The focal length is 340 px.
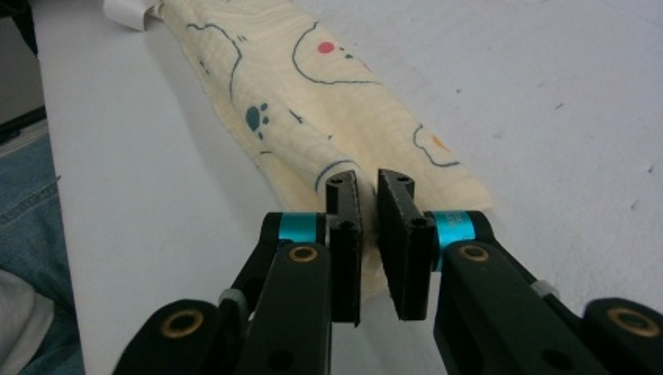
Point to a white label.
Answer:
[129, 13]

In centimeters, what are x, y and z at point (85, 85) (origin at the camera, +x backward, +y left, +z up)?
(-22.4, 16.3, 6.9)

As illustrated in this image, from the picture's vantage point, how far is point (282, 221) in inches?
3.35

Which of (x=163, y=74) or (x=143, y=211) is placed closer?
(x=143, y=211)

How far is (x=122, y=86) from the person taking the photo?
0.215 m

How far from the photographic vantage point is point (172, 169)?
0.170 metres

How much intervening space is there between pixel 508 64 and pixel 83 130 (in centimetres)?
23.9

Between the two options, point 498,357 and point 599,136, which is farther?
point 599,136

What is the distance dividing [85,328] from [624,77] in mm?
255

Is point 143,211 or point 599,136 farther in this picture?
point 143,211

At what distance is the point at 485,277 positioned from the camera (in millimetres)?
61

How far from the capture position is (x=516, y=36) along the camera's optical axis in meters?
0.176

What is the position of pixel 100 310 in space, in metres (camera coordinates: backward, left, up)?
(-0.137, 0.094, -0.050)

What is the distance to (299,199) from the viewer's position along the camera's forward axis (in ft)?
0.433

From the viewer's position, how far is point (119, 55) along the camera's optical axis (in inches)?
9.25

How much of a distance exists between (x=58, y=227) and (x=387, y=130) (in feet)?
0.999

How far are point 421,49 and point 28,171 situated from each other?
0.345 m

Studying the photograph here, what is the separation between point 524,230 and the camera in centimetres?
12.4
